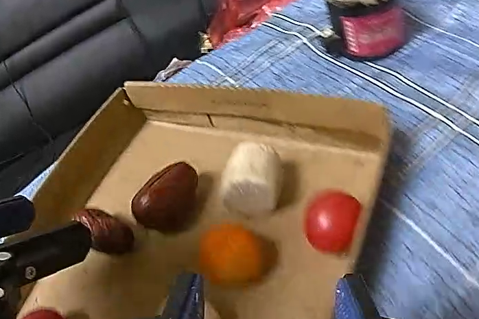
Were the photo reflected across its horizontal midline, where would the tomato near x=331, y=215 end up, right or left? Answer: right
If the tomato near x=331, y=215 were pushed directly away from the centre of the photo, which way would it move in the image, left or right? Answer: right
